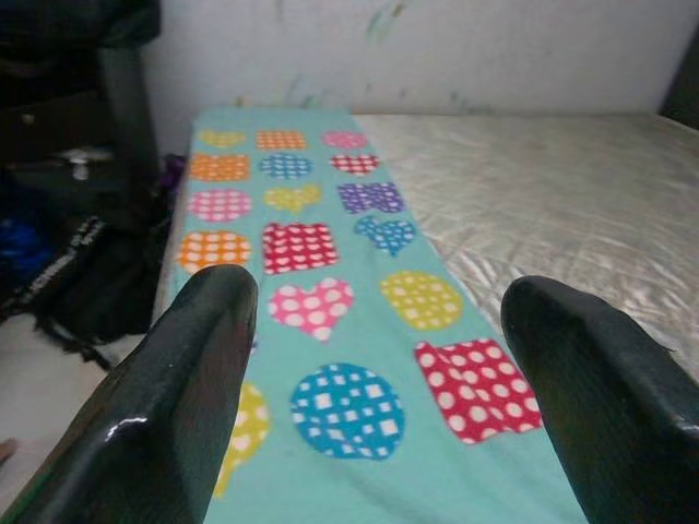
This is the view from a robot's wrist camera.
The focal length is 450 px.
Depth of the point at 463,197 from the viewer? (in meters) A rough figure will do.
It's 1.02 m away.
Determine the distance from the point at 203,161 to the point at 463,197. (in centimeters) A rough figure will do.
61 cm
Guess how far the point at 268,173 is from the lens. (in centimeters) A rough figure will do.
103 cm or so.
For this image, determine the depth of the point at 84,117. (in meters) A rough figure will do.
0.98 m or so.
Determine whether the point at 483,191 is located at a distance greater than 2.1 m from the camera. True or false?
False.
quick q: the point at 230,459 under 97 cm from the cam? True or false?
True.
